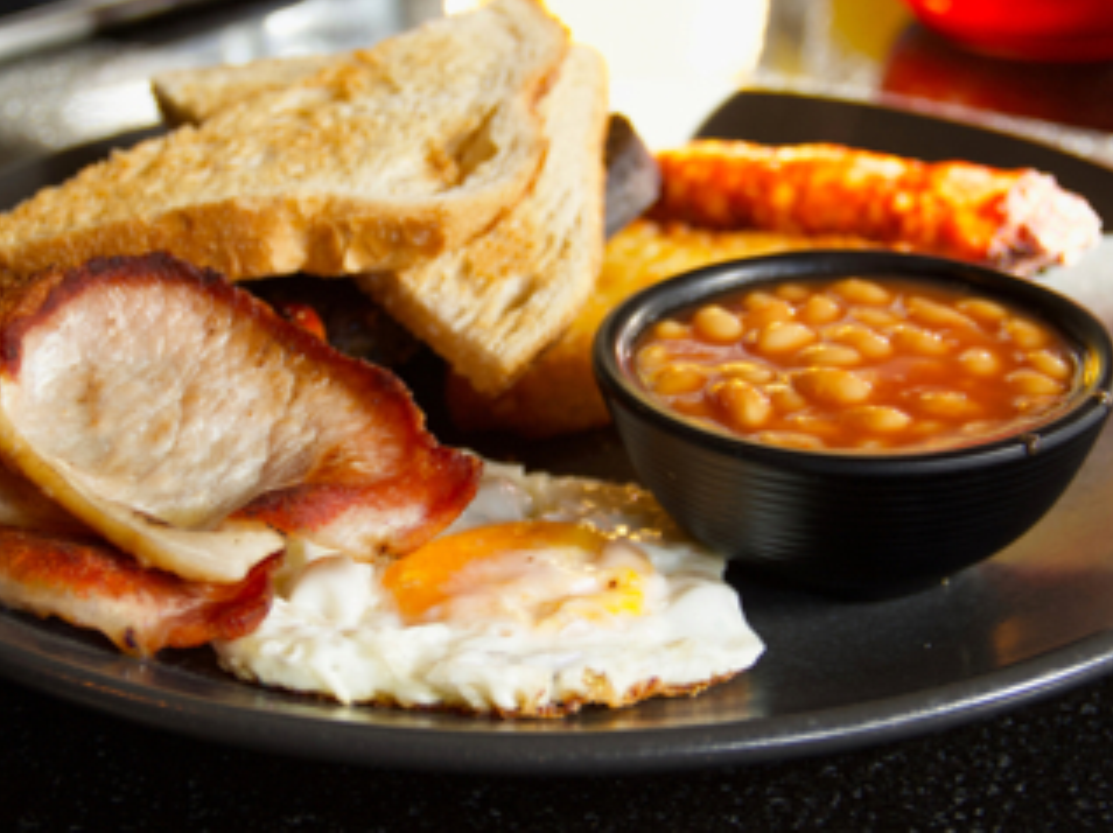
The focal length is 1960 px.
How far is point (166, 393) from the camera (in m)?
0.340
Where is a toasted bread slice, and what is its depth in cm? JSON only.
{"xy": [281, 173], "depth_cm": 41.1}
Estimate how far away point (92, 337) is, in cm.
33.8
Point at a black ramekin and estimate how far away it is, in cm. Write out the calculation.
Position in the image: (859, 488)
Opposite edges: (621, 432), (1083, 453)
Apparent span = sqrt((1083 - 621)^2 + (453 - 432)^2) = 462 px
Physical span ≈ 7.7 cm
Distance = focal length * physical span / apparent span = 1960 * 7.7 / 462 = 32.7 cm
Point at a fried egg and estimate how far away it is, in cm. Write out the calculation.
Position in the image: (509, 610)
Opposite edges: (215, 645), (733, 596)
Apparent span = sqrt((733 - 215)^2 + (645 - 596)^2) = 520 px
Physical span ≈ 8.4 cm
Distance = focal length * physical span / apparent span = 1960 * 8.4 / 520 = 31.7 cm
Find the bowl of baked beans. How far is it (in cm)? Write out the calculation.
Position in the image: (859, 411)
Opposite edges: (607, 397), (1104, 418)
Apparent span = sqrt((1104 - 607)^2 + (418 - 397)^2) = 497 px
Physical span ≈ 8.5 cm
Distance = focal length * physical span / apparent span = 1960 * 8.5 / 497 = 33.5 cm
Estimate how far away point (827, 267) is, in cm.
38.1
